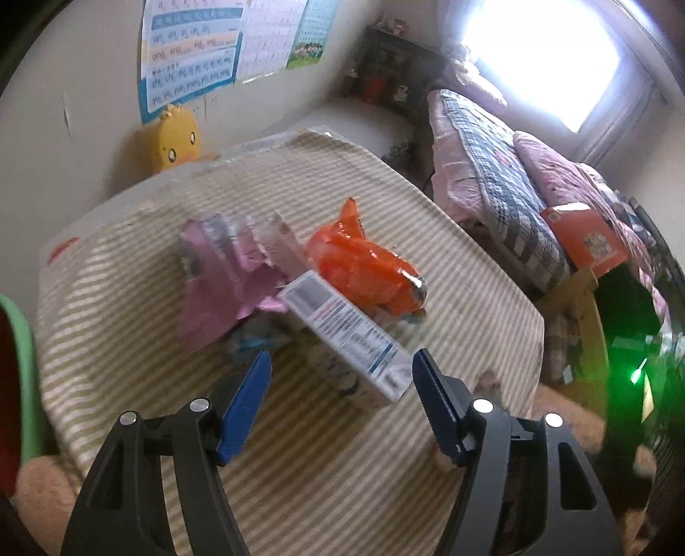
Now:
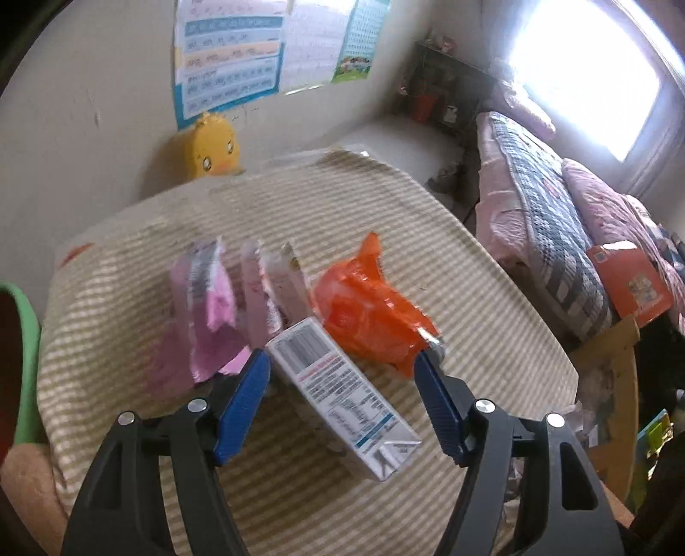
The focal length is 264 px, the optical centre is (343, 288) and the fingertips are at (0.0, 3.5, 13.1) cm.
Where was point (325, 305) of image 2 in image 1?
[316, 263]
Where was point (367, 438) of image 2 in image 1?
[376, 365]
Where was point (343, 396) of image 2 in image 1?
[350, 331]
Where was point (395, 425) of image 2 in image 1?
[397, 353]
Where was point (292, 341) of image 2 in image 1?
[300, 290]
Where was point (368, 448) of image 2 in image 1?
[379, 374]
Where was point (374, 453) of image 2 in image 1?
[385, 378]
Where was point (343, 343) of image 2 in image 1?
[340, 290]
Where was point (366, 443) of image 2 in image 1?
[376, 370]
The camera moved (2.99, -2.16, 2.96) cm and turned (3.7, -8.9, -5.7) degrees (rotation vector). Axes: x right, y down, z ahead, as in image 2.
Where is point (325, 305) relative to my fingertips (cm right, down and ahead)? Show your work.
Match in image 1: (316, 263)
Lens distortion: small
With the camera's turn undone = (316, 263) rotated by (-3.7, 8.9, 5.7) degrees = (359, 280)
Disparity in x = 359 - 325 = 34 px
Pixels from centre = 359 - 343 = 16 px
Depth = (focal length · move right - pixels from centre · move ahead) / disparity = (264 · 2.99 - 16 · 2.96) / 34 = (789.36 - 47.36) / 34 = 742 / 34 = 21.8 cm
Right of the camera = (x - centre x) · depth / focal length = (325 - 343) · 21.8 / 264 = -1.5 cm
Down from the camera = (y - centre y) · depth / focal length = (305 - 288) · 21.8 / 264 = 1.4 cm
Offset = (right, down, depth) - fingertips = (-1.5, 1.4, 21.8) - (0.0, 3.5, 13.1) = (-1.5, -2.1, 8.7) cm
Is that point where the fingertips would close? no
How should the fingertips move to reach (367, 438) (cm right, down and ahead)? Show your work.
Match in image 1: (376, 365)
Lens distortion: too large to triangulate
Estimated depth ≈ 13.0 cm
Right of the camera ≈ 1.3 cm
Down from the camera ≈ 8.4 cm
Offset = (right, down, depth) - fingertips = (1.3, 8.4, 13.0) - (0.0, 3.5, 13.1) = (1.3, 4.9, -0.1) cm
Is that point where the fingertips would close? no
